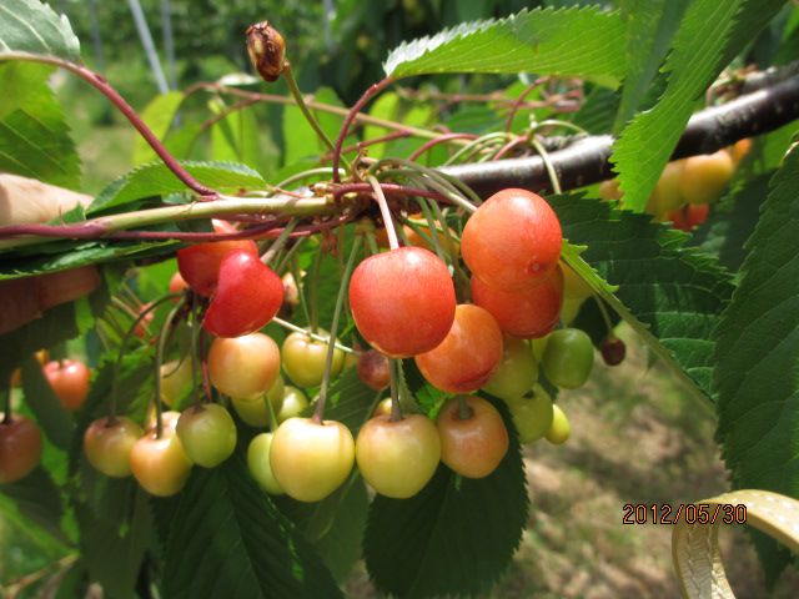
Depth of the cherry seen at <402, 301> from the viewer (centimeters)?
Maybe 19.9 cm.
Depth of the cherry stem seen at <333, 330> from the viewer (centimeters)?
Maybe 23.0 cm.
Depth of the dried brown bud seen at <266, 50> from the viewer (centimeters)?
Maybe 21.3 cm.
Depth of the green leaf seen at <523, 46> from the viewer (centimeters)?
Maybe 23.2 cm.
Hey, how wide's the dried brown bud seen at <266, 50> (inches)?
Around 0.3 in, I'd say.
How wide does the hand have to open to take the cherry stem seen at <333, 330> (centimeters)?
Somewhere near 0.1 cm.
